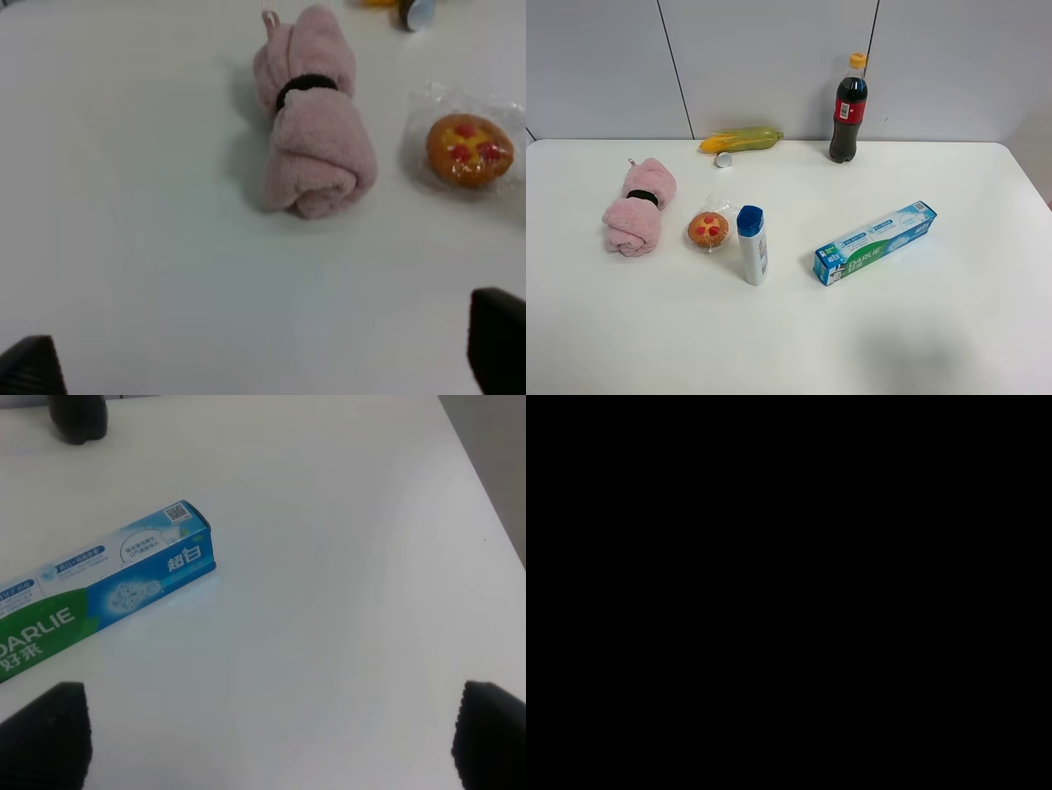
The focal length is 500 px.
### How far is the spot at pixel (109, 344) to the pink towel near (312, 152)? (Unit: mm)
205

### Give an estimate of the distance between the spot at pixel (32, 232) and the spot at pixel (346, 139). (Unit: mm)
273

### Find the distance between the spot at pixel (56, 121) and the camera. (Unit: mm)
506

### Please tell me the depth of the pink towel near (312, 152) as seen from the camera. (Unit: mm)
377

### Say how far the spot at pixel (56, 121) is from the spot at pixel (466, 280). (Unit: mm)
407

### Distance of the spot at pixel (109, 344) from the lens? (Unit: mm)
366

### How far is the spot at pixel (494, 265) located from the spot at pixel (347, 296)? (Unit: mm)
120

